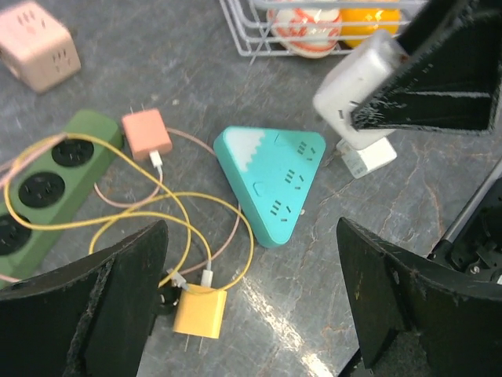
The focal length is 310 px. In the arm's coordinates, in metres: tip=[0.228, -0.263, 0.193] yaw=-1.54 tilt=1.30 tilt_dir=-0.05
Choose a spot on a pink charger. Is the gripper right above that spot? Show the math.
Pink charger: pixel (147, 133)
Going straight down, the gripper lands at: (208, 276)
Gap right in the picture ≈ -0.075 m
Gap up in the picture ≈ 0.139 m
Picture right, in the arm's axes = (cos(yaw), sin(yaw)) = (cos(-1.54), sin(-1.54)) = (0.031, -1.000)
Picture up, in the arm's axes = (-sin(yaw), cos(yaw)) = (1.000, 0.031)
Move = gap right * picture right + gap up * picture up = -0.075 * (0.031, -1.000) + 0.139 * (1.000, 0.031) = (0.137, 0.079) m
Goal = tip + move = (0.228, -0.263) + (0.137, 0.079) = (0.365, -0.184) m
Distance to move = sqrt(0.137^2 + 0.079^2) = 0.158 m
Lined up (within 0.02 m)? 0.158 >= 0.02, so no
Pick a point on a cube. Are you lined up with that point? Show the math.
Cube: pixel (357, 87)
Going straight down, the gripper lands at: (208, 276)
Gap right in the picture ≈ 0.072 m
Gap up in the picture ≈ 0.103 m
Picture right, in the arm's axes = (cos(yaw), sin(yaw)) = (cos(-1.54), sin(-1.54)) = (0.031, -1.000)
Picture up, in the arm's axes = (-sin(yaw), cos(yaw)) = (1.000, 0.031)
Move = gap right * picture right + gap up * picture up = 0.072 * (0.031, -1.000) + 0.103 * (1.000, 0.031) = (0.105, -0.069) m
Goal = tip + move = (0.228, -0.263) + (0.105, -0.069) = (0.333, -0.332) m
Distance to move = sqrt(0.105^2 + (-0.069)^2) = 0.126 m
Lined up (within 0.02 m)? 0.126 >= 0.02, so no
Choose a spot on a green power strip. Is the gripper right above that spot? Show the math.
Green power strip: pixel (47, 181)
Going straight down, the gripper lands at: (208, 276)
Gap right in the picture ≈ -0.153 m
Gap up in the picture ≈ 0.075 m
Picture right, in the arm's axes = (cos(yaw), sin(yaw)) = (cos(-1.54), sin(-1.54)) = (0.031, -1.000)
Picture up, in the arm's axes = (-sin(yaw), cos(yaw)) = (1.000, 0.031)
Move = gap right * picture right + gap up * picture up = -0.153 * (0.031, -1.000) + 0.075 * (1.000, 0.031) = (0.070, 0.155) m
Goal = tip + move = (0.228, -0.263) + (0.070, 0.155) = (0.298, -0.108) m
Distance to move = sqrt(0.070^2 + 0.155^2) = 0.170 m
Lined up (within 0.02 m)? 0.170 >= 0.02, so no
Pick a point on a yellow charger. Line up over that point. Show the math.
Yellow charger: pixel (198, 312)
Going straight down, the gripper lands at: (208, 276)
Gap right in the picture ≈ -0.009 m
Gap up in the picture ≈ -0.034 m
Picture right, in the arm's axes = (cos(yaw), sin(yaw)) = (cos(-1.54), sin(-1.54)) = (0.031, -1.000)
Picture up, in the arm's axes = (-sin(yaw), cos(yaw)) = (1.000, 0.031)
Move = gap right * picture right + gap up * picture up = -0.009 * (0.031, -1.000) + (-0.034) * (1.000, 0.031) = (-0.034, 0.008) m
Goal = tip + move = (0.228, -0.263) + (-0.034, 0.008) = (0.194, -0.255) m
Distance to move = sqrt((-0.034)^2 + 0.008^2) = 0.035 m
Already lined up (within 0.02 m)? 0.035 >= 0.02, so no
